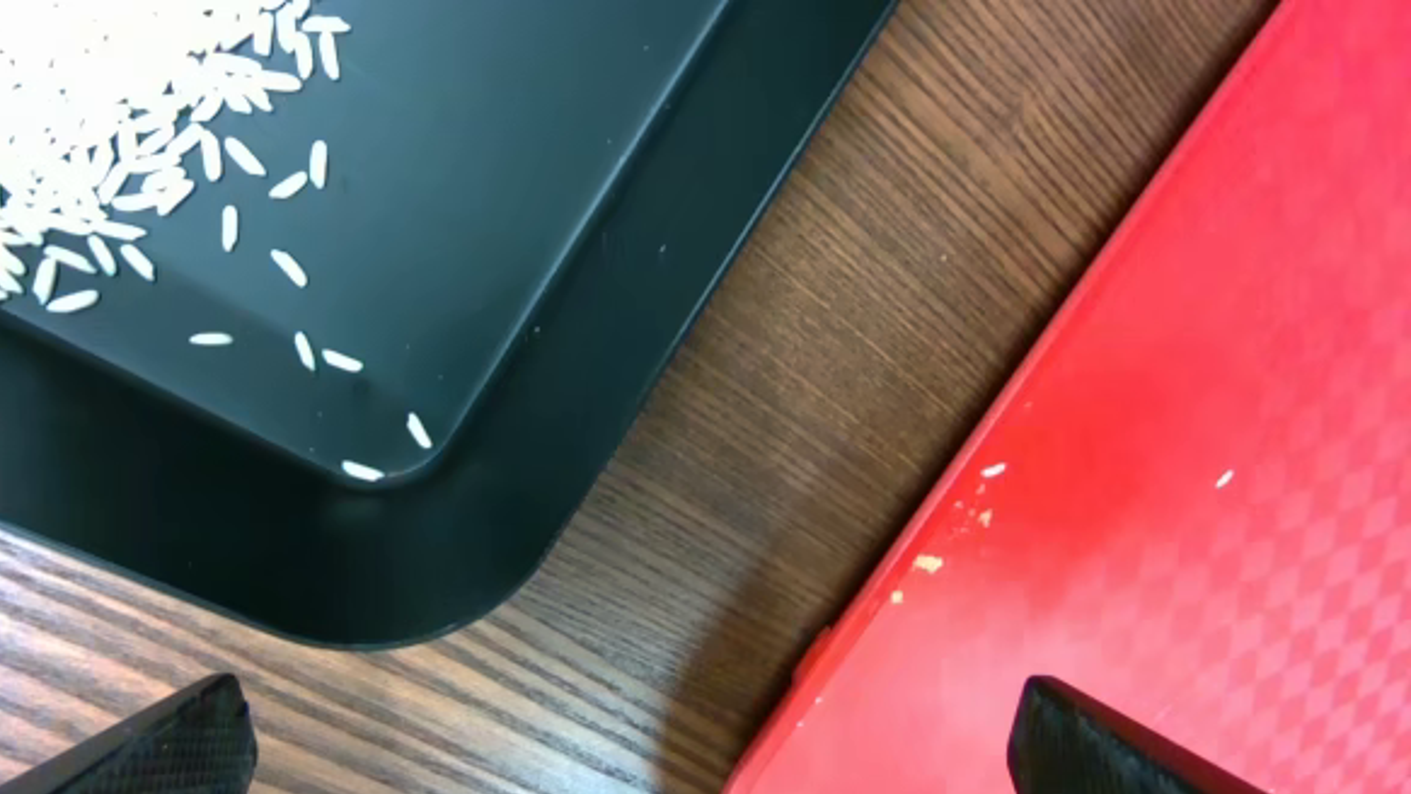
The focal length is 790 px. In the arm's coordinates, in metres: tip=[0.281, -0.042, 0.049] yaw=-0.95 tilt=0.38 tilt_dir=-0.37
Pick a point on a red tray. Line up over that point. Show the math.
Red tray: pixel (1150, 553)
Where the gripper would land: (532, 534)
Gap right in the image ~ 0.164 m
Gap up in the image ~ -0.022 m
Image right, in the arm's axes = (cos(yaw), sin(yaw)) = (cos(-0.95), sin(-0.95)) = (0.582, -0.813)
Image up, in the arm's axes = (-sin(yaw), cos(yaw)) = (0.813, 0.582)
Move = gap right * image right + gap up * image up = 0.164 * (0.582, -0.813) + (-0.022) * (0.813, 0.582) = (0.078, -0.146) m
Goal = tip + move = (0.281, -0.042) + (0.078, -0.146) = (0.359, -0.188) m
Length of the move = sqrt(0.078**2 + (-0.146)**2) = 0.166 m
Lined up before the move (within 0.02 m)? 0.166 >= 0.02, so no
